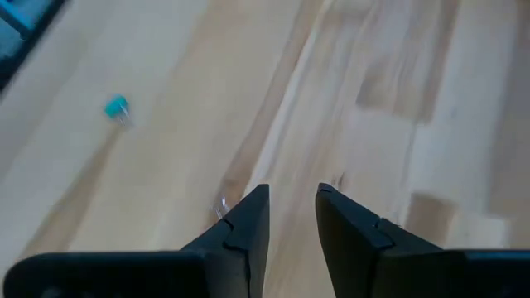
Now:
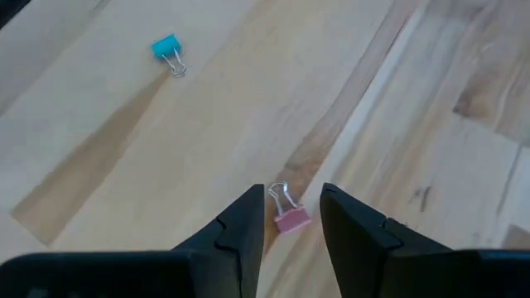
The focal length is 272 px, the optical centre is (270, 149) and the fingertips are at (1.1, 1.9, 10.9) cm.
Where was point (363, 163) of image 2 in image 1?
[287, 164]
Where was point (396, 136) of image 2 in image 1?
[310, 135]
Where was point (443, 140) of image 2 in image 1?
[350, 130]
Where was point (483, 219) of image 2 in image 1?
[391, 192]
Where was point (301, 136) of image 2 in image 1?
[233, 152]
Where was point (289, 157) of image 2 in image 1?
[225, 173]
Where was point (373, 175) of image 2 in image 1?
[295, 172]
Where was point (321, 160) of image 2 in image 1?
[251, 169]
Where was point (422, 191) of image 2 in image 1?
[338, 178]
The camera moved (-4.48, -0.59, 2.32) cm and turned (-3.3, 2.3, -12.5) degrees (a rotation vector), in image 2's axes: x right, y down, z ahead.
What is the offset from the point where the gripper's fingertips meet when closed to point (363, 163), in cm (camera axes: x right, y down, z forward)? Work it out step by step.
In image 1: (287, 164)
Lens distortion: small
Corrected for the turn = (287, 164) rotated by (3.3, -2.3, 12.5) degrees = (274, 151)
Disparity in x = 274 - 363 = -89 px
Pixels from centre = 274 - 270 = 4 px
Depth = (focal length * move right - pixels from centre * move ahead) / disparity = (272 * (-4.48) - 4 * 2.32) / (-89) = (-1218.56 - 9.28) / (-89) = -1227.84 / (-89) = 13.8 cm
Right of the camera = (x - centre x) * depth / focal length = (363 - 270) * 13.8 / 272 = 4.7 cm
Down from the camera = (y - centre y) * depth / focal length = (163 - 149) * 13.8 / 272 = 0.7 cm
From the fingertips = (right, down, depth) - fingertips = (4.7, 0.7, 13.8) - (1.1, 1.9, 10.9) = (3.6, -1.2, 2.9) cm
Between the fingers? no
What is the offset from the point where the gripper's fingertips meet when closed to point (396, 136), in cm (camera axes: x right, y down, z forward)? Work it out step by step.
In image 1: (310, 135)
Lens distortion: small
Corrected for the turn = (310, 135) rotated by (3.3, -2.3, 12.5) degrees = (303, 127)
Disparity in x = 303 - 396 = -93 px
Pixels from centre = 303 - 270 = 33 px
Depth = (focal length * move right - pixels from centre * move ahead) / disparity = (272 * (-4.48) - 33 * 2.32) / (-93) = (-1218.56 - 76.56) / (-93) = -1295.12 / (-93) = 13.9 cm
Right of the camera = (x - centre x) * depth / focal length = (396 - 270) * 13.9 / 272 = 6.4 cm
Down from the camera = (y - centre y) * depth / focal length = (136 - 149) * 13.9 / 272 = -0.7 cm
From the fingertips = (right, down, depth) - fingertips = (6.4, -0.7, 13.9) - (1.1, 1.9, 10.9) = (5.3, -2.6, 3.0) cm
Between the fingers? no
